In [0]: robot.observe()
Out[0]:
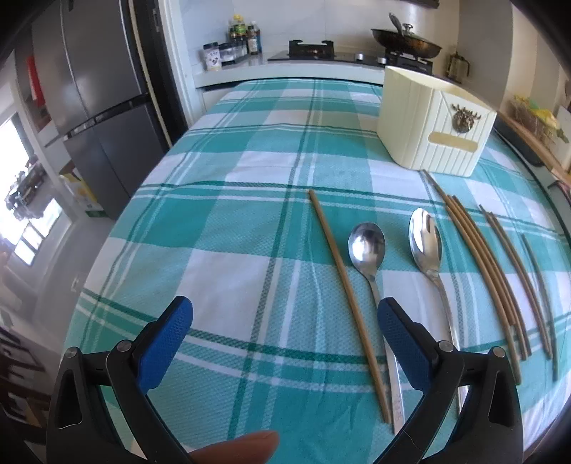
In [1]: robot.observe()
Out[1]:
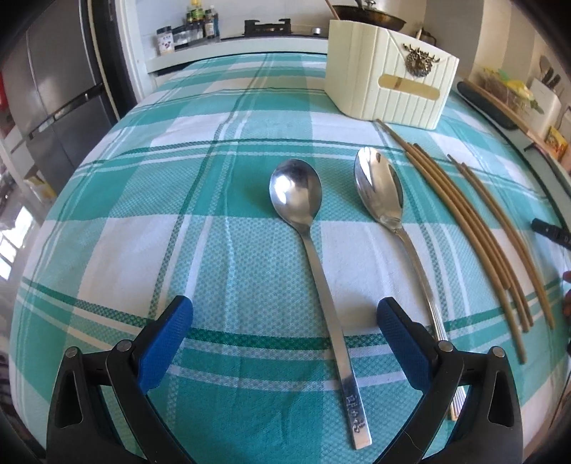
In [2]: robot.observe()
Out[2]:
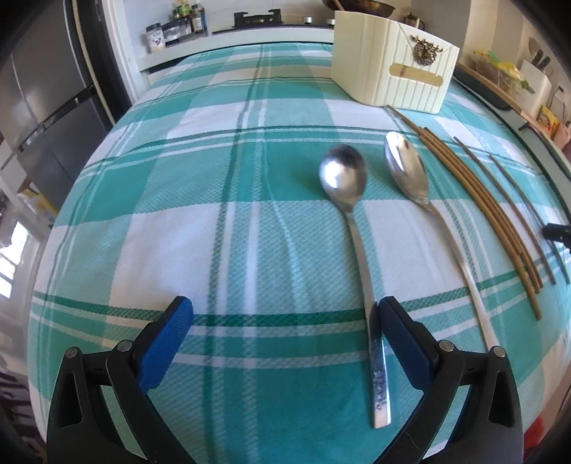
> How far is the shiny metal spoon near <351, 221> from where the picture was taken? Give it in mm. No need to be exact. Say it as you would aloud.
One hundred forty-one millimetres.
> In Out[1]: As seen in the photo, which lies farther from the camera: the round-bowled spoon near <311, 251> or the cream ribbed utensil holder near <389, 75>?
The cream ribbed utensil holder.
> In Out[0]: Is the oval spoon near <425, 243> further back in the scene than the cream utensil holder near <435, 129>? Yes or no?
No.
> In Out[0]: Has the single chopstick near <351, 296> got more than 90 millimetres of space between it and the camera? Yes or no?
Yes.
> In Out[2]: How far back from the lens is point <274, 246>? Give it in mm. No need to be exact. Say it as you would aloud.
One hundred thirty-two millimetres.
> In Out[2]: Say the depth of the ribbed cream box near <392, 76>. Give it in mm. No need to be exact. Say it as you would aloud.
One hundred ninety-four millimetres.
